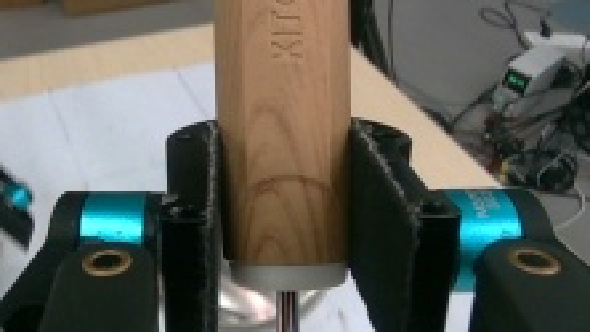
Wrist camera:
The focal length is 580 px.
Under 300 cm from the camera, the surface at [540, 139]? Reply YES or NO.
YES.
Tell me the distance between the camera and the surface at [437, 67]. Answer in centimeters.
195 cm.
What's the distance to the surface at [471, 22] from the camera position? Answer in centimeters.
221 cm.
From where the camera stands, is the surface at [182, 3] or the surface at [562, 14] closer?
The surface at [182, 3].
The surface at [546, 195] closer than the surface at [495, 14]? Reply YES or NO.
YES.
